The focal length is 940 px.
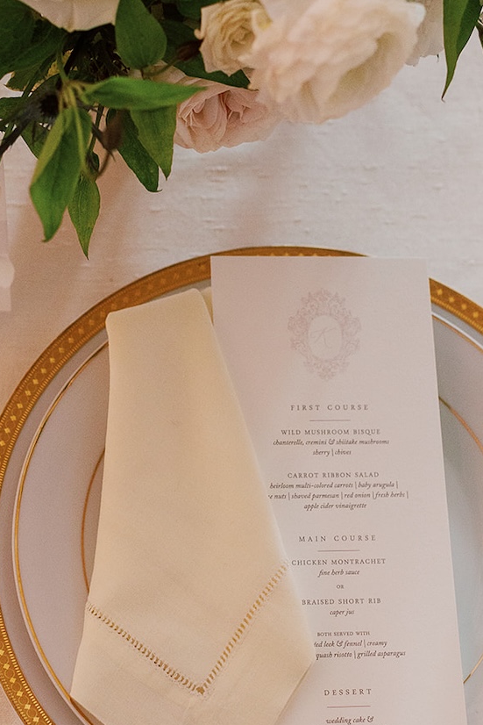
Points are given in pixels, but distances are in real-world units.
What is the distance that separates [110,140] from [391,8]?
0.52ft

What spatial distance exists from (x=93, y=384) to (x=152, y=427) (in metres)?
0.07

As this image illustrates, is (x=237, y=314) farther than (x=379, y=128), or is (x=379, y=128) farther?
(x=379, y=128)

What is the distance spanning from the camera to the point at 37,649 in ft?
2.07

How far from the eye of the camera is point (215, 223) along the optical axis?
0.81 meters

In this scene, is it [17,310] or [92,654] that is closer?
[92,654]

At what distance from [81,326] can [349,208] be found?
0.88 feet

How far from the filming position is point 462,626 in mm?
678

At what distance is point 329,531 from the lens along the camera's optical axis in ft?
2.23

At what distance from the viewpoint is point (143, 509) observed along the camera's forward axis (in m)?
0.65

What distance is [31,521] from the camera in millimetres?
663

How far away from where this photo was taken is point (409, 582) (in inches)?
26.5

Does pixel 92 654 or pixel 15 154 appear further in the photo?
pixel 15 154

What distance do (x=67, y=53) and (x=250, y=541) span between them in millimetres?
342

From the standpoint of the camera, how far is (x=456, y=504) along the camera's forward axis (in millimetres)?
711

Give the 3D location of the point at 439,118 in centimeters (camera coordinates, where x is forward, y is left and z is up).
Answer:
(86, -18, 23)

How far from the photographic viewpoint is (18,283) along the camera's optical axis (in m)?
0.77

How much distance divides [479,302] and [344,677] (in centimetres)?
34

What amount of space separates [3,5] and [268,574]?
1.31 feet

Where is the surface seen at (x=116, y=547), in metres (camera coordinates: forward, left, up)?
(0.65, 0.09, -0.13)

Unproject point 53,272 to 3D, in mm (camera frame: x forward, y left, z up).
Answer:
(781, 158, 76)
